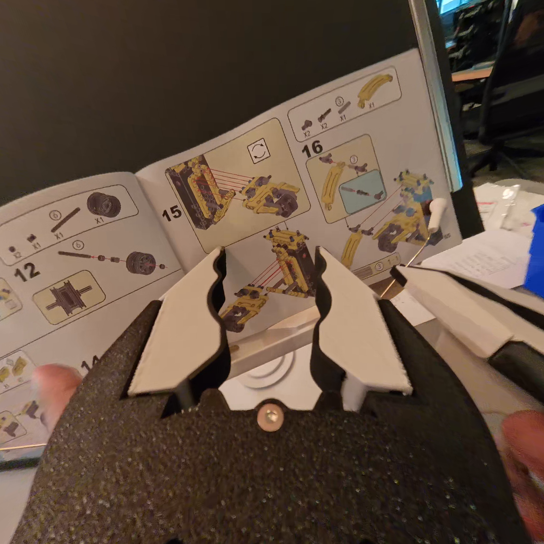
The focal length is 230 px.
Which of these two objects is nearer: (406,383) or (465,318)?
(406,383)

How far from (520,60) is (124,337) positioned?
2011 mm

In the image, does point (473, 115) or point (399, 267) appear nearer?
point (399, 267)

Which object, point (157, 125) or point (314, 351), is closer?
point (314, 351)

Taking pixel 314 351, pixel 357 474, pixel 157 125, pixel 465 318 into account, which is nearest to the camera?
pixel 357 474

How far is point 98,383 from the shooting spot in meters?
0.062

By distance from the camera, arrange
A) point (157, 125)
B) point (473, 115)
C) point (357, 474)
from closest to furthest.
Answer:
point (357, 474), point (157, 125), point (473, 115)

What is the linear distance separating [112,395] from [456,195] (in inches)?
8.34

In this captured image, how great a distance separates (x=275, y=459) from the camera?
0.149 ft

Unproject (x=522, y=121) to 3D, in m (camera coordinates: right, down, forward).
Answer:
(1.454, -0.870, 1.324)

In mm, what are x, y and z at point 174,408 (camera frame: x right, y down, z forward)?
(-26, 36, 61)

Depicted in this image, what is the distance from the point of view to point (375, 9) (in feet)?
0.433

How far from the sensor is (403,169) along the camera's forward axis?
14.9 centimetres

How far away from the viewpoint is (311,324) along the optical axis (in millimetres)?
151

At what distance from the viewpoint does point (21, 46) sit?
10.9 cm

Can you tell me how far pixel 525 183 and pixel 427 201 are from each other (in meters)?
0.452

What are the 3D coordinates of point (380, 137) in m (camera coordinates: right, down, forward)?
(0.069, -0.085, 0.144)

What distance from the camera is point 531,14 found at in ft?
3.365

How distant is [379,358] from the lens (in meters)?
0.070

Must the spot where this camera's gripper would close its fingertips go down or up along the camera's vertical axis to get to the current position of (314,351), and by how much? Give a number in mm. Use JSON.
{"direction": "down", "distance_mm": 41}

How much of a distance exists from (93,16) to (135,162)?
0.222 feet

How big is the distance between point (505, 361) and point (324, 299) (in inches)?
2.84

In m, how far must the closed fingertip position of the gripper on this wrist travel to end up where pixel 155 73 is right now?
0.114

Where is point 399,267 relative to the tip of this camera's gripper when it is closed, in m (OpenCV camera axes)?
(0.080, 0.012, -0.009)

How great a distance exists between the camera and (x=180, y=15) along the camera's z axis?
0.118m

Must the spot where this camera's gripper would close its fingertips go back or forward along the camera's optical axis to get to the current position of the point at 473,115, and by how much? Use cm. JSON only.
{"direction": "forward", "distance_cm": 126.3}

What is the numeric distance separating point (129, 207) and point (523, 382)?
19.1cm
